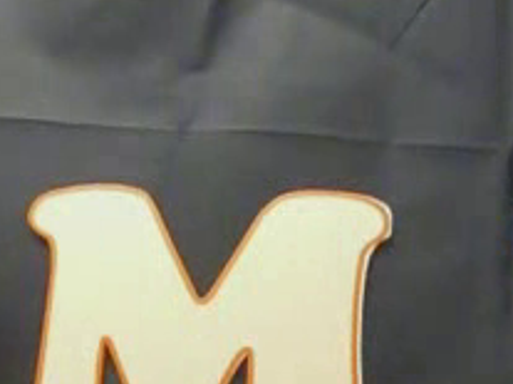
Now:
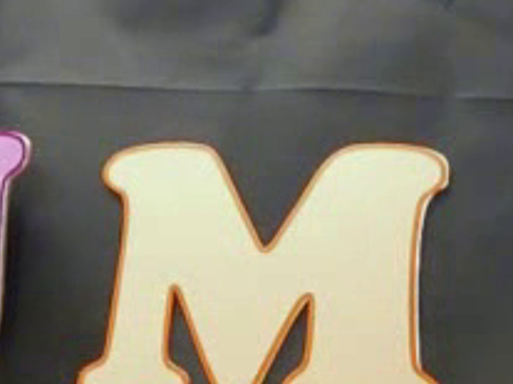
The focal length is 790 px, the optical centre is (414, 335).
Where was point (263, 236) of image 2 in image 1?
[199, 286]
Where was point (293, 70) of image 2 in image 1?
[231, 110]
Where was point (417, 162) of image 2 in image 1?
[359, 210]
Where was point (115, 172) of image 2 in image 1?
[41, 214]
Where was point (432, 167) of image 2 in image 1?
[374, 216]
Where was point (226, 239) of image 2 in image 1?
[160, 288]
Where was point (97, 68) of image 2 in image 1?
[23, 100]
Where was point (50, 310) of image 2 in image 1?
out of view
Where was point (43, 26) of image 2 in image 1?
out of view
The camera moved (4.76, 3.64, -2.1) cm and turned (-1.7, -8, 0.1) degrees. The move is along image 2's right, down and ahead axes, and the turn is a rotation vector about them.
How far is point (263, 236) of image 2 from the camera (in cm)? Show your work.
Same point in image 1: (199, 286)
Lens distortion: too large to triangulate
Estimated depth: about 76.1 cm
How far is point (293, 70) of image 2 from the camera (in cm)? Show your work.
Same point in image 1: (231, 110)
Lens distortion: too large to triangulate
Estimated depth: about 78.3 cm
